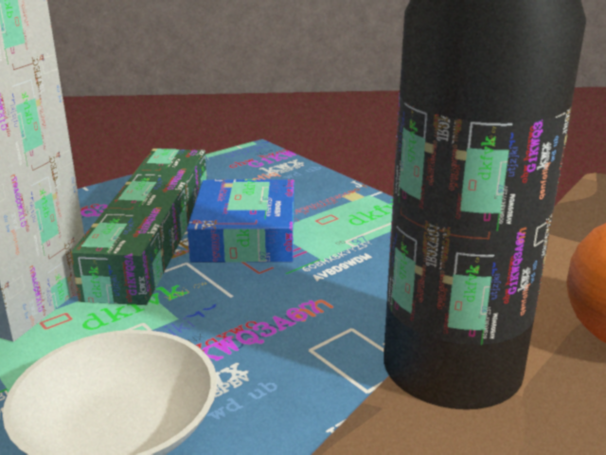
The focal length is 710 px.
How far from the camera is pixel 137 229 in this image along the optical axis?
45.5cm

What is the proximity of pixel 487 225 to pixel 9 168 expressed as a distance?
0.823ft

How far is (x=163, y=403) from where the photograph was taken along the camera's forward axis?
1.168 feet

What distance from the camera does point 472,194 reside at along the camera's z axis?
303 mm

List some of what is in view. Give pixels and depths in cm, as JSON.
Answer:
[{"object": "box", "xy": [242, 222], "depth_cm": 48.5}, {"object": "bowl", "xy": [112, 396], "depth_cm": 36.0}]

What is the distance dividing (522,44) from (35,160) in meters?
0.269

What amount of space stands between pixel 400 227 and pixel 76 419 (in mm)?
183

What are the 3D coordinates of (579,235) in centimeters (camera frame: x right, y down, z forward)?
(20.5, 0.6, 52.4)

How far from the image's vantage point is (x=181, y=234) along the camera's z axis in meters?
0.518

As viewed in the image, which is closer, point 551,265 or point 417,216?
point 417,216

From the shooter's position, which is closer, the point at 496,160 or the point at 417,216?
the point at 496,160

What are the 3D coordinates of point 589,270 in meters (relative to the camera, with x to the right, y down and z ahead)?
(0.153, 0.023, 0.378)

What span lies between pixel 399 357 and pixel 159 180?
0.809 ft

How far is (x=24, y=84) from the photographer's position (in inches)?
15.03

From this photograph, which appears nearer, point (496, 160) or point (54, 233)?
point (496, 160)

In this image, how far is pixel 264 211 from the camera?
1.639 ft

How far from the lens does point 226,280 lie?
47.0cm

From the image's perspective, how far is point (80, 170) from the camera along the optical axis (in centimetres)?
276.7
